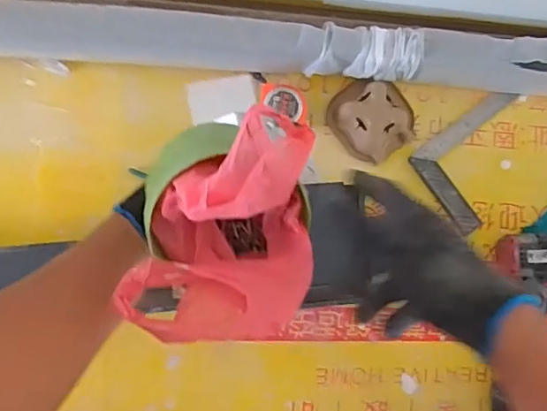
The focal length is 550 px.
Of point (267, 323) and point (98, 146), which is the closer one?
point (267, 323)

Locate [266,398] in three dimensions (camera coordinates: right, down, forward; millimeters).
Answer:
(-5, 243, 707)

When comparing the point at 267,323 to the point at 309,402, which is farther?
the point at 309,402

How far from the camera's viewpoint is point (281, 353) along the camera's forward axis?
706 millimetres

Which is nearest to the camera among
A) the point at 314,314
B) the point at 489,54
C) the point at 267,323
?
the point at 267,323

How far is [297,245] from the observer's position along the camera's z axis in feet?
1.344

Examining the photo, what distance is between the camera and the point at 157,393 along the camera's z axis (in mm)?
700

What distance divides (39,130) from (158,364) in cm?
31.6

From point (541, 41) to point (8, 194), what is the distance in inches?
27.04

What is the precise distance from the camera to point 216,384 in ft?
2.311

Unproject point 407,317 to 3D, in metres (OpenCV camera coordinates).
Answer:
(0.107, 0.088, 0.422)

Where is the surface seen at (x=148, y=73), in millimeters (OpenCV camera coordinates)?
(-150, -163, 705)

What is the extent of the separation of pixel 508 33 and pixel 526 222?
0.848ft

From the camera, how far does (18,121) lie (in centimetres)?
70.2

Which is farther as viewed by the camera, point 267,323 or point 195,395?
point 195,395

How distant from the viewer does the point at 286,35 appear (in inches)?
25.45

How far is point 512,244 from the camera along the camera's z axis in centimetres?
67.4

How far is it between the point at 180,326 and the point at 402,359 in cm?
40.7

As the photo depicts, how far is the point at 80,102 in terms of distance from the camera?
27.93 inches

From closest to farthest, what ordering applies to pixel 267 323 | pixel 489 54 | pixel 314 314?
1. pixel 267 323
2. pixel 489 54
3. pixel 314 314

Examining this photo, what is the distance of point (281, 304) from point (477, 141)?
0.456 meters

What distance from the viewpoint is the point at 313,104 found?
727mm

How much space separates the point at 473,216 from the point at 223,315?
1.432 ft
